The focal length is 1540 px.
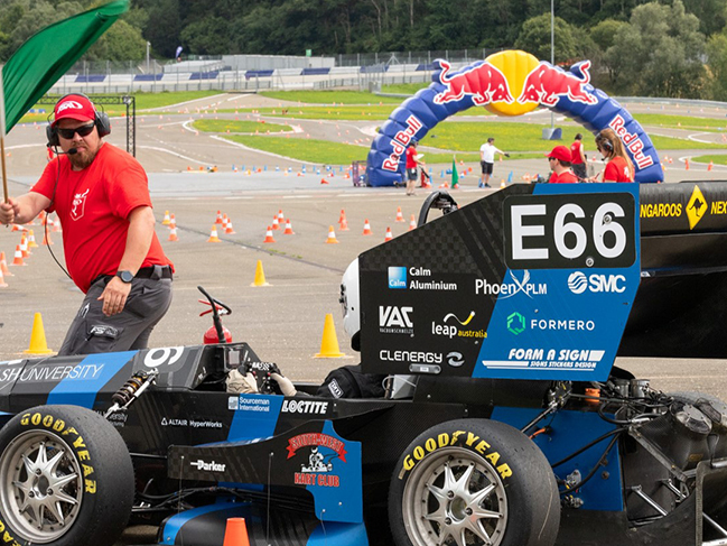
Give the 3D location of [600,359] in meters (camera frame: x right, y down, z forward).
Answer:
(0.91, 0.33, 5.90)

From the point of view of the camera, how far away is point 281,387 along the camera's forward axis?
7.06 m

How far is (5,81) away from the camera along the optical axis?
324 inches

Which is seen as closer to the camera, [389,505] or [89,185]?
[389,505]

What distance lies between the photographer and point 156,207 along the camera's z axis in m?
38.4

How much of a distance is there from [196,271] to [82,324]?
1649 cm

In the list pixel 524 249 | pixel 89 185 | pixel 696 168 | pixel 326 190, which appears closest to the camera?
pixel 524 249

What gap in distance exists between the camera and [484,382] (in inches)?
250

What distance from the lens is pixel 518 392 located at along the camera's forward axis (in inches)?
247

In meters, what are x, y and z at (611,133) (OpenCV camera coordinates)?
(2.03, -1.14, 12.68)

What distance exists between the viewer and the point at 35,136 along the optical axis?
77.1 meters

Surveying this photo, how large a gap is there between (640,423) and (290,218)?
29.3 metres

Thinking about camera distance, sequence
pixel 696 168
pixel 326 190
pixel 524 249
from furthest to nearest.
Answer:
pixel 696 168, pixel 326 190, pixel 524 249

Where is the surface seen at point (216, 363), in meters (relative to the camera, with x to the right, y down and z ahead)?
(-0.67, 0.41, 7.02)

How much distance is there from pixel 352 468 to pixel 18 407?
1777mm

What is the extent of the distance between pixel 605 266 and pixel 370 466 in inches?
53.6

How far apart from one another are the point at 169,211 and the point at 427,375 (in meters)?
31.6

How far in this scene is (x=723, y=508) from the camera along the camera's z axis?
6577 mm

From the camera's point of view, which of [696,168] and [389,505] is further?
[696,168]

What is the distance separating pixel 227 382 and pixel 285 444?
0.57 meters

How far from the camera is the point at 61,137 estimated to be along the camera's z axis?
24.6 ft

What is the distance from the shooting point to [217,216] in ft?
109

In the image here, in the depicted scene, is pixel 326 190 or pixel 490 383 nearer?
pixel 490 383
